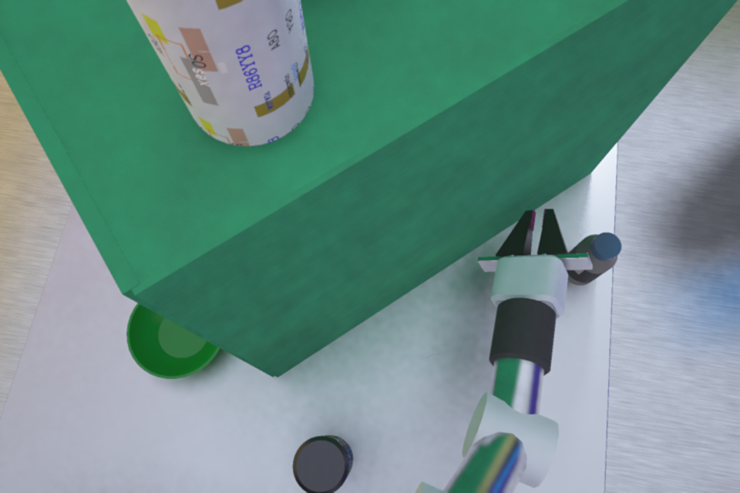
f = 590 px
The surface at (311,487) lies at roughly 54.0 cm from the camera.
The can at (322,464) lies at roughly 54.6 cm from the camera.
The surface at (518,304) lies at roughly 58.2 cm from the camera.
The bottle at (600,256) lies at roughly 65.0 cm from the camera.
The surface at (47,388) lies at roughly 69.9 cm from the camera.
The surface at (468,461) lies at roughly 48.7 cm from the camera.
